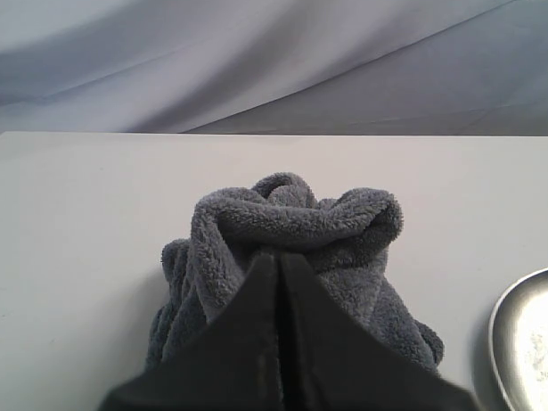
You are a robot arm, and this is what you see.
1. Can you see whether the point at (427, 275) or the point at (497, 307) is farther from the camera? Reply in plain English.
Of the point at (427, 275) and the point at (497, 307), the more distant from the viewpoint is the point at (427, 275).
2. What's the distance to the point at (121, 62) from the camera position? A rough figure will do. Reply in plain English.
The distance from the camera to the point at (121, 62) is 1047 mm.
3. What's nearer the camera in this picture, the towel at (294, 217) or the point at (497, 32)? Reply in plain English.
Measured from the camera, the closer of the towel at (294, 217) and the point at (497, 32) is the towel at (294, 217).
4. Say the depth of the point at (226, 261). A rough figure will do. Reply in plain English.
Measured from the camera, the point at (226, 261) is 242 mm away.
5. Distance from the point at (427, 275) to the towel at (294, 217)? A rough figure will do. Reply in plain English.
Measured in 3D, the distance from the towel at (294, 217) to the point at (427, 275) is 198 mm.
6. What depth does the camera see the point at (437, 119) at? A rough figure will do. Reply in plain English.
From where the picture was taken, the point at (437, 119) is about 1109 mm away.
